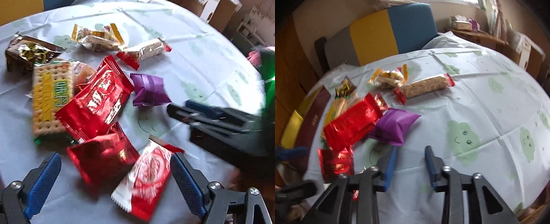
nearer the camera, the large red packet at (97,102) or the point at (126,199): the point at (126,199)
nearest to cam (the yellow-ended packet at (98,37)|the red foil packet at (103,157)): the red foil packet
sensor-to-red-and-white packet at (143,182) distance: 15.3 cm
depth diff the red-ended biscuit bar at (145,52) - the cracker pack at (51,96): 11.8 cm
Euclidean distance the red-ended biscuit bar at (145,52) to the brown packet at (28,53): 20.9 cm
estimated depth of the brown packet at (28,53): 18.0 cm
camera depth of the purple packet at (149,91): 20.4 cm
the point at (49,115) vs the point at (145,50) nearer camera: the point at (49,115)
